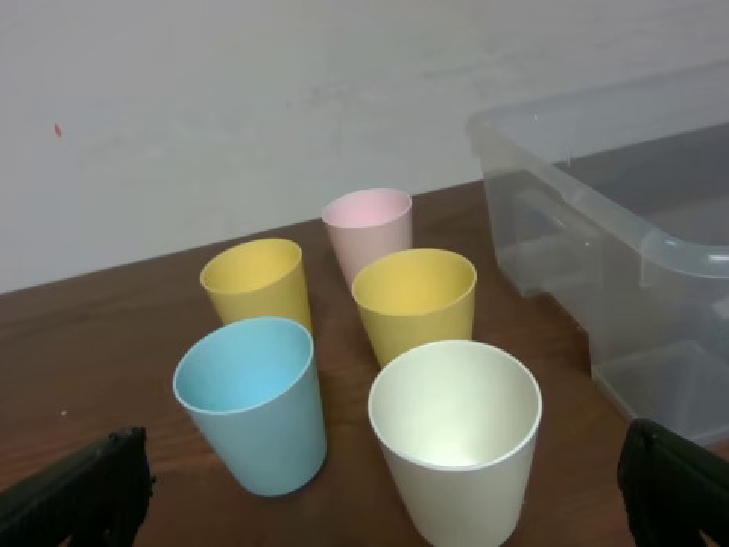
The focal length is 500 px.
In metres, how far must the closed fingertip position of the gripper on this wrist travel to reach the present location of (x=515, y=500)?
0.160

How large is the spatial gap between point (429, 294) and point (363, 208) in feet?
0.395

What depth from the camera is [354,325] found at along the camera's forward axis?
0.422m

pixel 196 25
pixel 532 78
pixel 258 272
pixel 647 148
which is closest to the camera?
pixel 258 272

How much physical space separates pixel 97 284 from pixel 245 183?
20.7 centimetres

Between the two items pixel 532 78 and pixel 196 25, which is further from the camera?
pixel 532 78

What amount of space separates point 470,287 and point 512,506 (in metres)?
0.121

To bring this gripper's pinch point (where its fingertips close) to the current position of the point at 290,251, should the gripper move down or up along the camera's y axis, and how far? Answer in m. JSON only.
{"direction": "up", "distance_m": 0.050}

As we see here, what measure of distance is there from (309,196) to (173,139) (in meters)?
0.165

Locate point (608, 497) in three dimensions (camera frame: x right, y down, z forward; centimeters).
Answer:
(12.9, 11.8, 25.5)

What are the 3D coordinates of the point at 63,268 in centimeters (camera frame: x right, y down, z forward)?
(-36.4, -0.6, 59.9)

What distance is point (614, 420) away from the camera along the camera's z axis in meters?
0.296

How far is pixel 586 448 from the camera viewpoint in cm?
28.2

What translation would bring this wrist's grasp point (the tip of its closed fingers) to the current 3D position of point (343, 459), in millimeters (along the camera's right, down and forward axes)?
(-13, 81, 210)

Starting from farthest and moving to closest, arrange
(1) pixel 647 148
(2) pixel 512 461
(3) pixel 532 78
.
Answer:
(3) pixel 532 78 → (1) pixel 647 148 → (2) pixel 512 461

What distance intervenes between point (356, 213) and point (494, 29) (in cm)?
30.0

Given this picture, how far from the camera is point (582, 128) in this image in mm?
415

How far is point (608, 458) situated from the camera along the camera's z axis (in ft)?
0.903

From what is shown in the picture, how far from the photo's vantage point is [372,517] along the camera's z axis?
0.880 feet

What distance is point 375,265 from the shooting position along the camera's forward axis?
0.327 meters

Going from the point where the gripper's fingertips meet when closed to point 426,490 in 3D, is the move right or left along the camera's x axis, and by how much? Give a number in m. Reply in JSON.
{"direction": "right", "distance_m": 0.026}

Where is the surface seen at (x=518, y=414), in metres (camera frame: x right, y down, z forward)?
(0.075, 0.068, 0.236)

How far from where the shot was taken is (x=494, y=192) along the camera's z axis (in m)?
0.376

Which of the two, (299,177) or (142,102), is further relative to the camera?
(299,177)

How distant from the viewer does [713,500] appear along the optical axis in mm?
68

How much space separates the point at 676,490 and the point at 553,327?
12.48 inches
